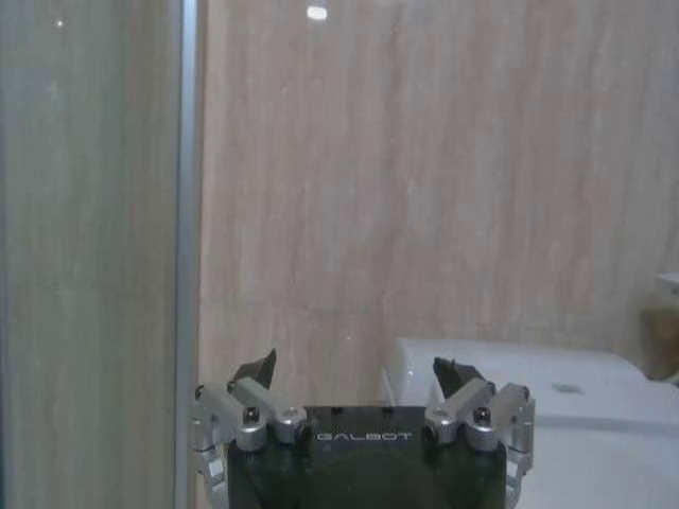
estimated depth of the surface at (x=596, y=152) ... 689 mm.
range to the surface at (x=623, y=138) ... 690 mm.
true distance the surface at (x=343, y=224) to the surface at (x=59, y=448) ... 608 mm.
3D dist the surface at (x=662, y=213) to the surface at (x=623, y=138) ... 150 mm.
